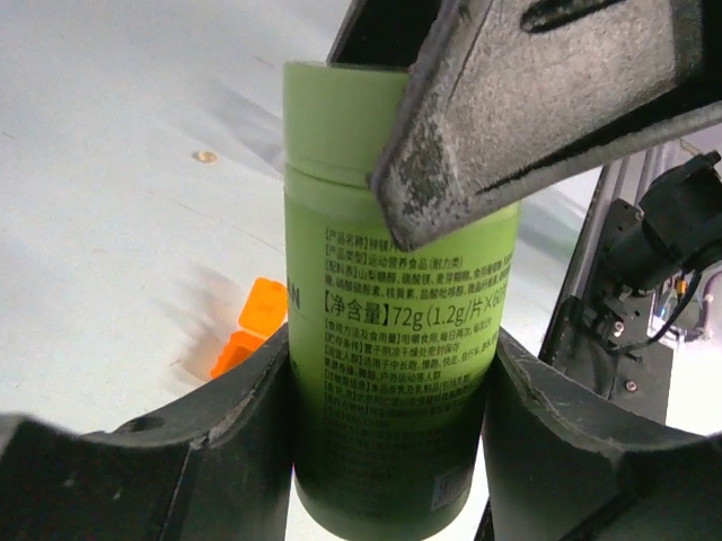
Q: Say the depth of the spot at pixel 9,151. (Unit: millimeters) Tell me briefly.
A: 398mm or so.
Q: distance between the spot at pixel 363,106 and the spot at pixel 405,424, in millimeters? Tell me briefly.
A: Looks like 67mm.
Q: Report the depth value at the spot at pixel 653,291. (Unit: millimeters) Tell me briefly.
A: Around 477mm.
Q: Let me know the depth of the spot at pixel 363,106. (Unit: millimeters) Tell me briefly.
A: Estimated at 84mm.
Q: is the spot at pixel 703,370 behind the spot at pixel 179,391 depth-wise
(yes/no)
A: yes
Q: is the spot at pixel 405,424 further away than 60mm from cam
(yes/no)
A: yes
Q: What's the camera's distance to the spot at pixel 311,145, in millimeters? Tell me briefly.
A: Depth: 92mm.
